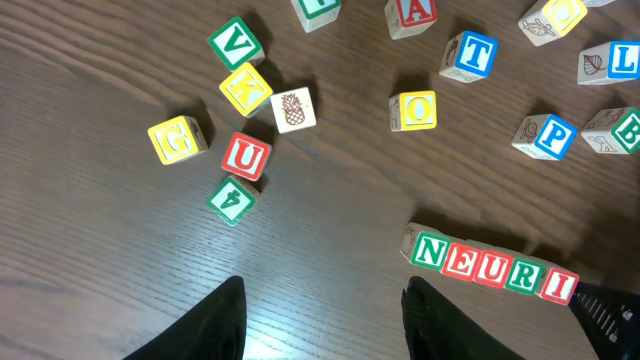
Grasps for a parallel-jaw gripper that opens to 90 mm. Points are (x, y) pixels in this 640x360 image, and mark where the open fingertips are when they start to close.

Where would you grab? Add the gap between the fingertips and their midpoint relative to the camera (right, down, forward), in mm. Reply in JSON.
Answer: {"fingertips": [[520, 169], [553, 107]], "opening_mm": 62, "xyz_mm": [196, -38, 294]}

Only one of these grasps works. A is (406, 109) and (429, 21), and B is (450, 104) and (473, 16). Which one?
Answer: B

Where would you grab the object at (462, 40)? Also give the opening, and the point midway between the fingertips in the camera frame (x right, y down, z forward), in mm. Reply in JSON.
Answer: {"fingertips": [[417, 52], [503, 69]], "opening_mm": 80, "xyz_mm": [120, -103, 279]}

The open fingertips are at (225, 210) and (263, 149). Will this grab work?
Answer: No

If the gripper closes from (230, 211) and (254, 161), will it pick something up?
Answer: No

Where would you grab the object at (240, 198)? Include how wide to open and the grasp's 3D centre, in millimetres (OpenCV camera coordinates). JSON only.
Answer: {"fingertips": [[212, 164], [276, 190]], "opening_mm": 57, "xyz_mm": [-66, -2, 277]}

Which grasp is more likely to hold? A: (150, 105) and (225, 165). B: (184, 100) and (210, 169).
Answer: B

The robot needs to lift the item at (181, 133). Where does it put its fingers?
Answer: [[154, 152], [213, 128]]

